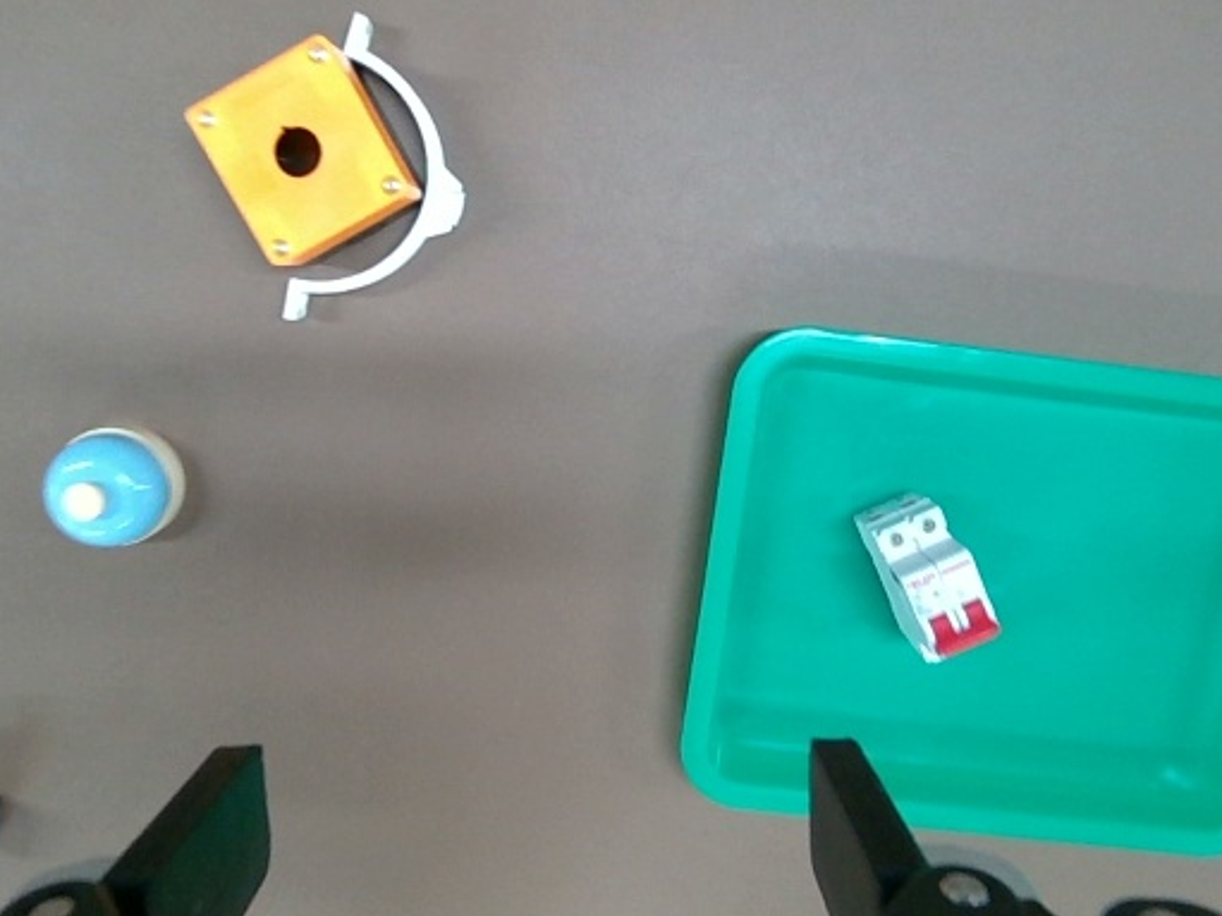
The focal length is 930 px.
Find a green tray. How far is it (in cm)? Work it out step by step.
Position in the image: (1153, 520)
Endpoints: (992, 833), (1052, 359)
Size in pixels = sqrt((1052 - 992)^2 + (833 - 359)^2) = 478 px
True size: about 26.3 cm
Depth = focal length * true size / size in pixels = 930 * 26.3 / 478 = 51.2 cm
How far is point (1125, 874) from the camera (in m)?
0.541
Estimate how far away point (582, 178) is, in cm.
46.9
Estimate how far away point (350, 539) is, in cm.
50.2
